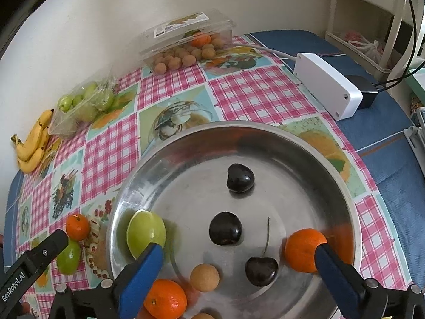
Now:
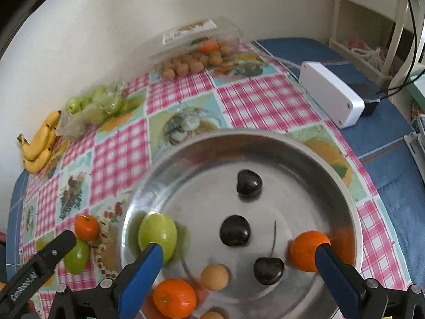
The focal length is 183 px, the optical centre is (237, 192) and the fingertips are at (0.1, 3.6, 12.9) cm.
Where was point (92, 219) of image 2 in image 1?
[82, 219]
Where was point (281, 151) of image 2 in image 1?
[275, 144]
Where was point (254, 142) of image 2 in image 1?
[246, 135]
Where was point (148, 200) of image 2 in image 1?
[137, 198]
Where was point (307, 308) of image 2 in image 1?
[303, 309]
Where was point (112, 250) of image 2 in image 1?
[103, 249]
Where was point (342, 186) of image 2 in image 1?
[340, 180]
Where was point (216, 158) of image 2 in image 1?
[206, 152]
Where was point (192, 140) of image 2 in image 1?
[181, 134]
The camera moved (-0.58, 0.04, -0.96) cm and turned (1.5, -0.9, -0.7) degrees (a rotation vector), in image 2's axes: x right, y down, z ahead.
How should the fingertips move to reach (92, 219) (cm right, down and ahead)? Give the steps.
In image 1: (82, 219)
Lens distortion: too large to triangulate
Depth by eye ≈ 18.1 cm
Right of the camera ≈ -18.9 cm
Down from the camera ≈ 3.6 cm
Offset = (right, down, depth) - fingertips = (-18.9, 3.6, 18.1) - (0.1, 3.6, 12.9) = (-19.0, 0.0, 5.2) cm
Would the fingertips close on that exact spot? no
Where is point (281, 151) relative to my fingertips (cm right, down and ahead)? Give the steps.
In image 1: (275, 144)
Lens distortion: small
With the camera's turn undone = (275, 144) rotated by (-1.5, 0.9, 0.7) degrees = (278, 149)
Shift in x = 278 - 281 = -3 px, too small to triangulate
Depth by eye ≈ 18.0 cm
Right of the camera ≈ 4.5 cm
Down from the camera ≈ -4.2 cm
Offset = (right, down, depth) - fingertips = (4.5, -4.2, 18.0) - (0.1, 3.6, 12.9) = (4.4, -7.8, 5.1) cm
Would the fingertips close on that exact spot? no
